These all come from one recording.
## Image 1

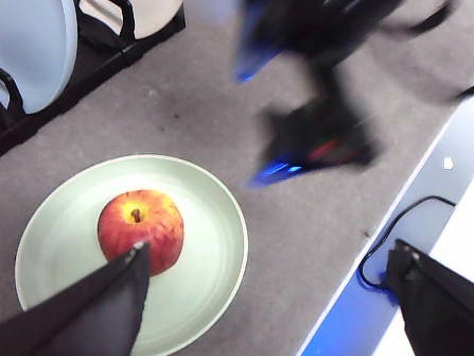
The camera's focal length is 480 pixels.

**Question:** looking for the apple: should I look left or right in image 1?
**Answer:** Left

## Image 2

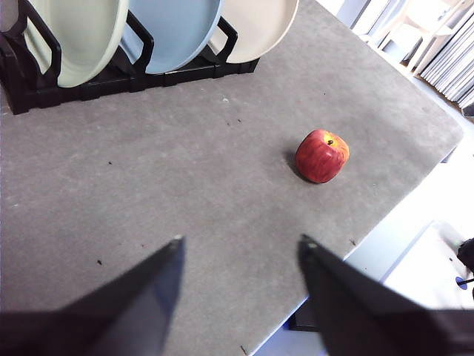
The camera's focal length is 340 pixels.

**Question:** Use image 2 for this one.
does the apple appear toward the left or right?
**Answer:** Right

